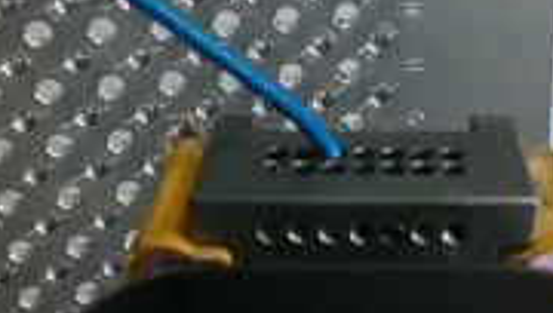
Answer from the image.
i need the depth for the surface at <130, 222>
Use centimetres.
That's 34.7 centimetres.
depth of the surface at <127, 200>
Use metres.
Roughly 0.344 metres from the viewpoint.
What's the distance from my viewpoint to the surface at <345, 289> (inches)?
3.5 inches, roughly.
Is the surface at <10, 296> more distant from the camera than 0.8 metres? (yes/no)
No
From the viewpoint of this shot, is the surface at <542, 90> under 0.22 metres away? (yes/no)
No
